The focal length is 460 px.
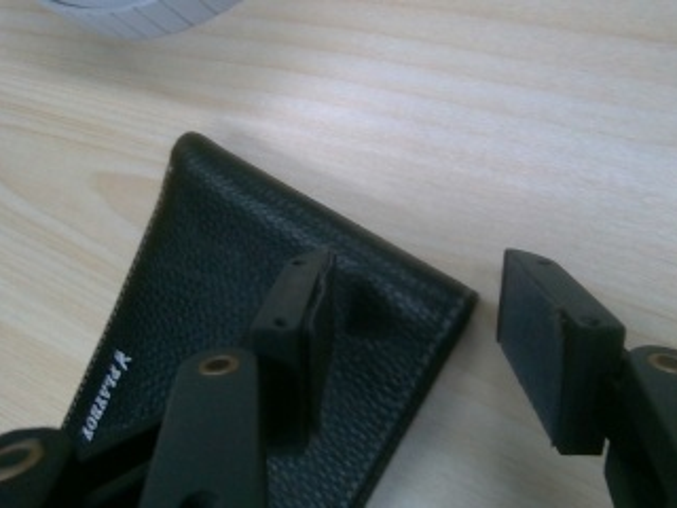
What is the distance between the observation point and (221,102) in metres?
0.16

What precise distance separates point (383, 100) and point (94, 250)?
125mm

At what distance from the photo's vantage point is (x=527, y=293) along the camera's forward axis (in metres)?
0.08

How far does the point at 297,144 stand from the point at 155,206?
6.0cm

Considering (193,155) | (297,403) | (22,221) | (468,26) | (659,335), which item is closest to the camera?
(297,403)

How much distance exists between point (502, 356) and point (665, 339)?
0.04 meters

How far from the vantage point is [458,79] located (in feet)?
0.41

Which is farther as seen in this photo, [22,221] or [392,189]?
[22,221]

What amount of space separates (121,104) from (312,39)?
80 millimetres

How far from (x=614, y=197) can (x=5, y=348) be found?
235 millimetres

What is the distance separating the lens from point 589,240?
0.368 ft

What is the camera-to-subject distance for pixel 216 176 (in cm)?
14.4

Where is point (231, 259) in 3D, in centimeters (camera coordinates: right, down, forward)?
(-3.1, 0.2, 13.9)

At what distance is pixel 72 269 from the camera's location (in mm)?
188

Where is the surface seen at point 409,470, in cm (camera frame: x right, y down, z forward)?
(2.1, 6.3, 13.2)

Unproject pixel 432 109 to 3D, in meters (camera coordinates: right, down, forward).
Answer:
(0.027, -0.041, 0.129)

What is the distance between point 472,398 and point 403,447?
2.6cm

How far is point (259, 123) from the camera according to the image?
153mm

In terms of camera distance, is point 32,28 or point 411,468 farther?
point 32,28

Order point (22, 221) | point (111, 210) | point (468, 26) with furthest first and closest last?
point (22, 221), point (111, 210), point (468, 26)

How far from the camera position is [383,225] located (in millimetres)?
135

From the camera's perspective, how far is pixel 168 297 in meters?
0.15
